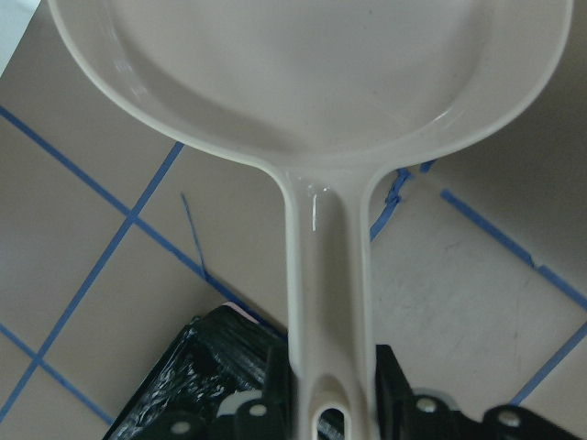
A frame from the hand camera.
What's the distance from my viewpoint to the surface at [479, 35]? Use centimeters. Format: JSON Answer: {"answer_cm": 20.5}
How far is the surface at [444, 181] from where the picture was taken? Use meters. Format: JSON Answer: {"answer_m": 0.452}
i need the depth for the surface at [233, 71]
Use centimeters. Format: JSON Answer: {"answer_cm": 20.2}
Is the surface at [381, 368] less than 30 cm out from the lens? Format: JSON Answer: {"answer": true}
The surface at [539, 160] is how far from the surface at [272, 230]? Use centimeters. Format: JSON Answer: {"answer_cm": 29.0}
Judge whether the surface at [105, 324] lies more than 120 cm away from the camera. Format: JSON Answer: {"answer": false}
